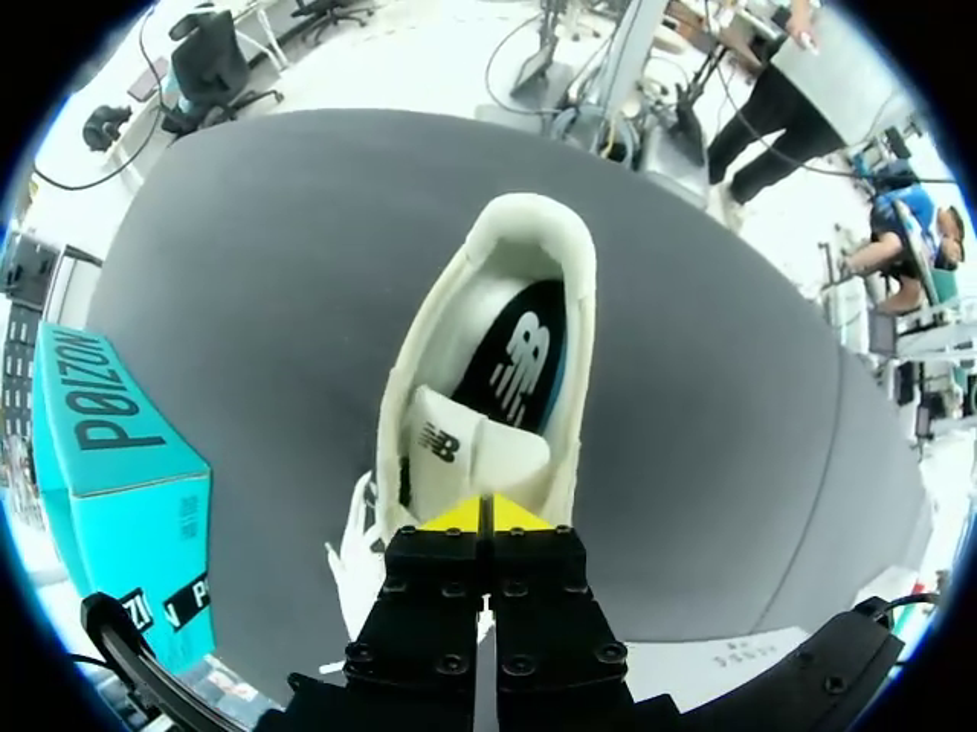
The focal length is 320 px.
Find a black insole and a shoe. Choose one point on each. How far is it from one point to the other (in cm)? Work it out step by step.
Black insole: pixel (530, 334), depth ≈ 14.2 cm
Shoe: pixel (490, 374), depth ≈ 14.9 cm
Gap across the image ≈ 2.5 cm
Depth gap = 14.9 - 14.2 = 0.7 cm
Distance = √(gap across the image² + depth gap²) = √(2.5² + 0.7²) = 2.6 cm
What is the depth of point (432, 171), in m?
0.226
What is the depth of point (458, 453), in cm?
12.4
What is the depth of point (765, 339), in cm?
21.4
